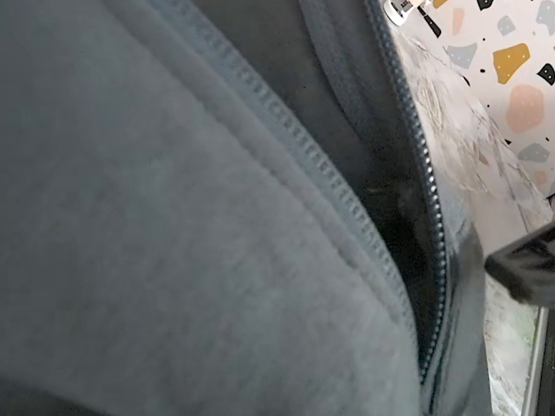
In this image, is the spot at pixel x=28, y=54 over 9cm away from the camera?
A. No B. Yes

A

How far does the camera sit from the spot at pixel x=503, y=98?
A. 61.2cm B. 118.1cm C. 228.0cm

A

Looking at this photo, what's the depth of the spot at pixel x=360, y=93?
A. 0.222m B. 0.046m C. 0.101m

C

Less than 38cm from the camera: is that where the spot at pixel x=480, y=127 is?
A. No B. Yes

A

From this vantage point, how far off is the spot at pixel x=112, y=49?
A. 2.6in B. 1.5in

A

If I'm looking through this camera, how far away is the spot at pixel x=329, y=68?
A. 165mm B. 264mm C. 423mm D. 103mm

D

